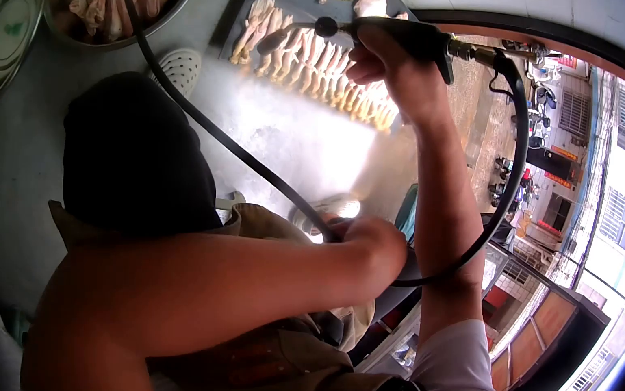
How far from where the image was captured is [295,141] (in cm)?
74.7

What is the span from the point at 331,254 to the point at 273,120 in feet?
1.86

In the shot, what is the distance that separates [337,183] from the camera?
0.93m

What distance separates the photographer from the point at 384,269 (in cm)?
21.7

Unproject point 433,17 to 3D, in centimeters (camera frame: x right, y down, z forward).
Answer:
(53.6, -73.2, 77.1)

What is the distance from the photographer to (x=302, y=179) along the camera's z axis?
0.83 meters

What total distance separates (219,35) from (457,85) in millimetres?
2835

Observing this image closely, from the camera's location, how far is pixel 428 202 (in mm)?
264

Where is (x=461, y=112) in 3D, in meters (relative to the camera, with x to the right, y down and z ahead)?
(1.902, -0.991, 2.632)

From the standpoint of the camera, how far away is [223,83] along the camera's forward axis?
557mm

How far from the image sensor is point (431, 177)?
0.816 feet

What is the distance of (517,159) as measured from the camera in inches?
5.87

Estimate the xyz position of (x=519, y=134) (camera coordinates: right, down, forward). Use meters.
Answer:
(0.161, -0.041, 0.139)

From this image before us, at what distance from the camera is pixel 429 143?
0.23 metres

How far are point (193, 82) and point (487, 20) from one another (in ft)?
3.42
